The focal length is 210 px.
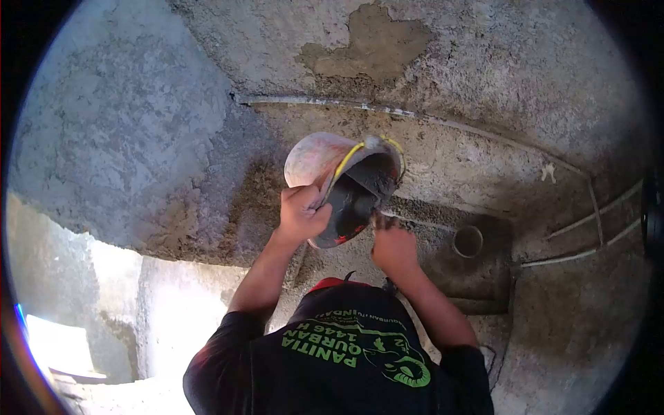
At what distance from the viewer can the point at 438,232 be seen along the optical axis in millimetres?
1443

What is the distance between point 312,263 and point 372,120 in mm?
1106

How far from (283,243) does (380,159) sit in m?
0.317

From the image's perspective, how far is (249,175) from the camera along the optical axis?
1.088 meters

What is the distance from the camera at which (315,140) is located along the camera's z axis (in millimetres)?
478

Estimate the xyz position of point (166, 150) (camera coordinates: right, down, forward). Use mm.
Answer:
(-586, -216, 565)

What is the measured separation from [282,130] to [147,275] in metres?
2.383

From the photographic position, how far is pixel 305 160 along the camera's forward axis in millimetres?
455

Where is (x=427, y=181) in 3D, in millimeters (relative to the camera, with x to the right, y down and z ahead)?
(587, -186, 1211)

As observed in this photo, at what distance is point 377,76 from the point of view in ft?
1.957

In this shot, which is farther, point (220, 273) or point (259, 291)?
point (220, 273)

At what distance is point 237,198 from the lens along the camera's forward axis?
102.5 cm

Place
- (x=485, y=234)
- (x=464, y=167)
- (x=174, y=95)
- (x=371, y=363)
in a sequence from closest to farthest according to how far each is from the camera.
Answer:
(x=371, y=363), (x=174, y=95), (x=464, y=167), (x=485, y=234)

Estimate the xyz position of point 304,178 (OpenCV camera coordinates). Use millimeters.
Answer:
(-58, -71, 452)

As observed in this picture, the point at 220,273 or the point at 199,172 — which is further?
the point at 220,273

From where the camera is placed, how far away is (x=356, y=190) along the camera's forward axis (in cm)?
62.2

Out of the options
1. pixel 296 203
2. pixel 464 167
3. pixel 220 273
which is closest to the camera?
pixel 296 203

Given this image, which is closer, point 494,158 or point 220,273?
point 494,158

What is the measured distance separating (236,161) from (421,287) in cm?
96.8

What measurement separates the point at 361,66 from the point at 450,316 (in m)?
0.735

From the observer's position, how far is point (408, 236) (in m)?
0.412

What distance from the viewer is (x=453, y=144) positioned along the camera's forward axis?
0.812 metres

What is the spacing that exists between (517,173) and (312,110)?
1057mm
